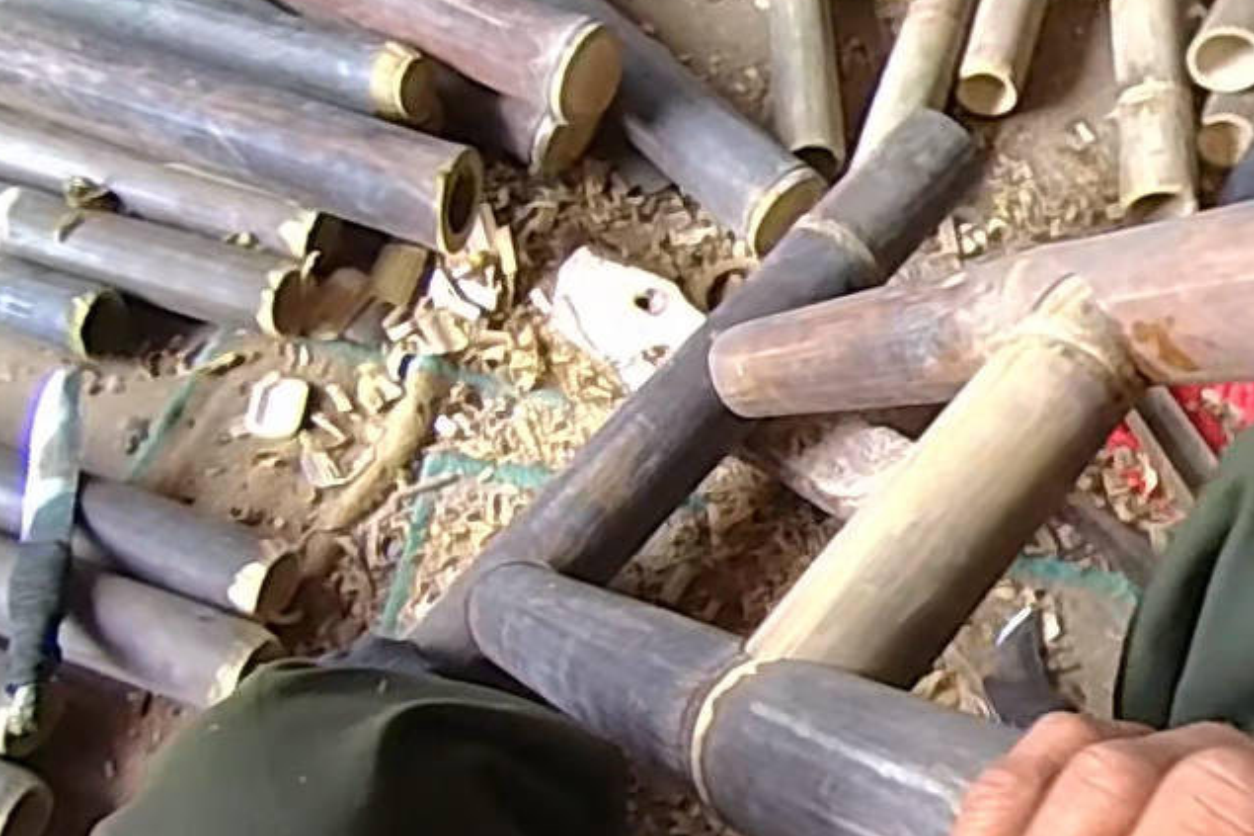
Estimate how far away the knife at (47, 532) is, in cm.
78.2
